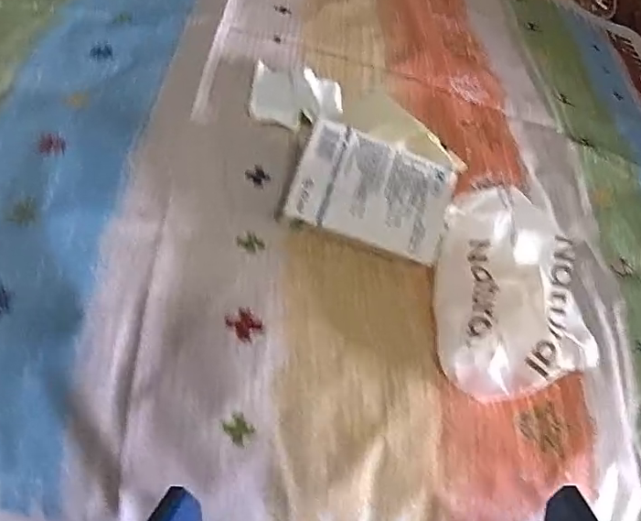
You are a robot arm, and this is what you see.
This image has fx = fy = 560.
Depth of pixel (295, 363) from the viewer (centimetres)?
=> About 29.7 centimetres.
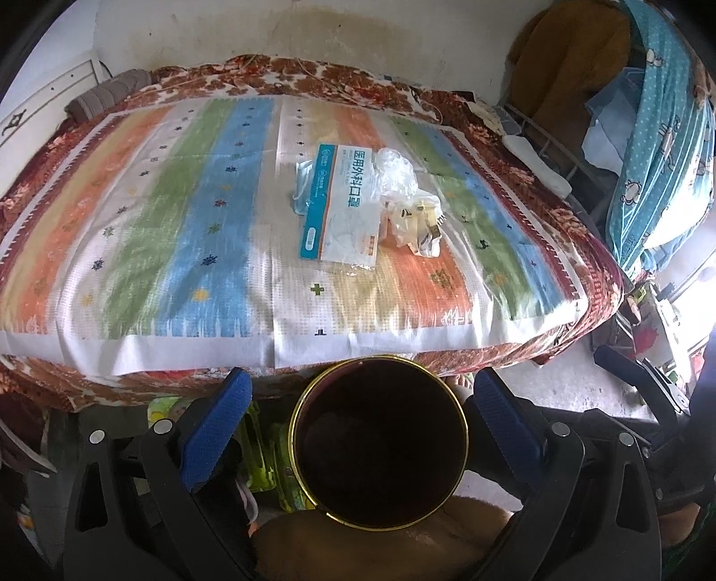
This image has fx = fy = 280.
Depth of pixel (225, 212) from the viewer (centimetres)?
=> About 37.2 centimetres.
